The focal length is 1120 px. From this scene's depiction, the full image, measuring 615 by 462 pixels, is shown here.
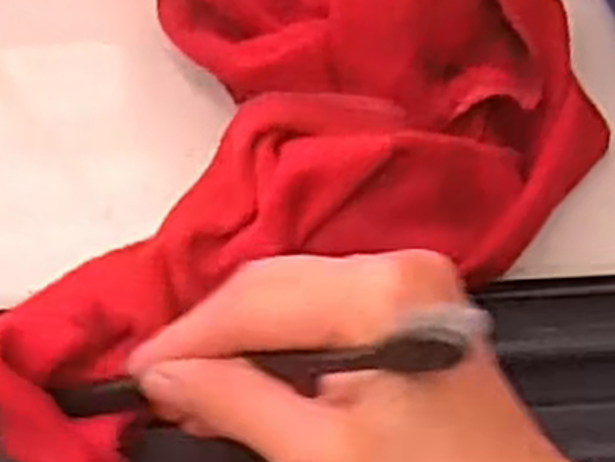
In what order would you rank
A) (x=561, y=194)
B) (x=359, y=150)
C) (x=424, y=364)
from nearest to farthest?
(x=424, y=364), (x=359, y=150), (x=561, y=194)

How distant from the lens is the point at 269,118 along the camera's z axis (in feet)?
1.16

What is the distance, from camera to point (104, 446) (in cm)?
34.6

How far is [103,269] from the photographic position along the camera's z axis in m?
0.37

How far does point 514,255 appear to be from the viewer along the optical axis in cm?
38.5

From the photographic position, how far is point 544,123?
0.38 meters

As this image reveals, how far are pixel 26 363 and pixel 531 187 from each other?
0.17m

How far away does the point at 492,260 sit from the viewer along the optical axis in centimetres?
37.8

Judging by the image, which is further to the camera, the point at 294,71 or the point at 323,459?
the point at 294,71

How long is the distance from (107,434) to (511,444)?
131mm

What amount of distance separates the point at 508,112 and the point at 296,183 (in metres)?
0.08

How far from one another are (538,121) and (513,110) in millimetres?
13

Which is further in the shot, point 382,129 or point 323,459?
point 382,129

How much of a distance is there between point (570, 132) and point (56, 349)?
18.4 cm

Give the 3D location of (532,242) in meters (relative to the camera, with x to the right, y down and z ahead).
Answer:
(0.077, 0.004, 0.393)

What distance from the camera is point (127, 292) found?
0.36 meters

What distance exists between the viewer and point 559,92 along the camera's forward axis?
1.246 ft

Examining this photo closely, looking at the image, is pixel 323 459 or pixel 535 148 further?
pixel 535 148

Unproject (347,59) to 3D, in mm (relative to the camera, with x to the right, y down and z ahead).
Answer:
(13, -55, 366)

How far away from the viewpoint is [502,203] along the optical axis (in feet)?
1.19

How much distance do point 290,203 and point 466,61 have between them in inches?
3.05

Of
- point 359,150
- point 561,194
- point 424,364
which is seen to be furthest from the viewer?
point 561,194

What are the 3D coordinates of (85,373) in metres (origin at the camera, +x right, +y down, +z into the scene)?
(-0.072, 0.046, 0.360)
